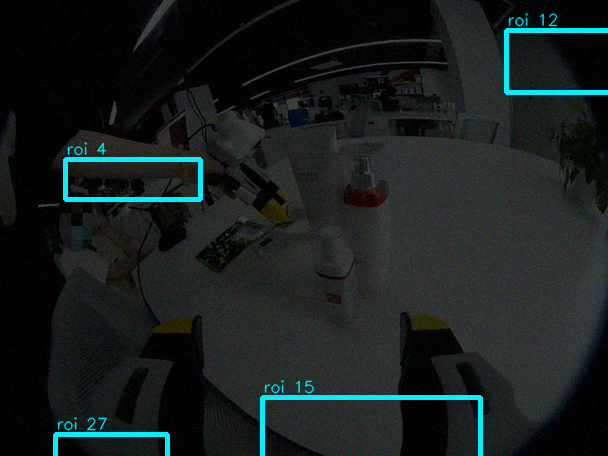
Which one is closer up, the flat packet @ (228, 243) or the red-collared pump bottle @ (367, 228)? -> The red-collared pump bottle
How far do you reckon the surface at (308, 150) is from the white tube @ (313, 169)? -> Approx. 0.8in
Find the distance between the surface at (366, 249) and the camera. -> Approx. 7.6in
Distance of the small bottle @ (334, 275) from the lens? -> Approx. 6.3in
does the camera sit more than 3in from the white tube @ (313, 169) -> Yes
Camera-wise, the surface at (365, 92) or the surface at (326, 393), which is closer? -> The surface at (326, 393)
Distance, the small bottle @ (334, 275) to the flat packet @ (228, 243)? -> Approx. 12.1in
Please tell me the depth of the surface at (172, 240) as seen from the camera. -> Approx. 19.1in
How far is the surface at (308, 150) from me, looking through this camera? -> Approx. 7.2in
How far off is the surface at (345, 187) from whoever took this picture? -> Approx. 7.2in
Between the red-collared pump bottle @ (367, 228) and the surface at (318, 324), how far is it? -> Approx. 4.8in
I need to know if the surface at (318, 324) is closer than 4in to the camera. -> No
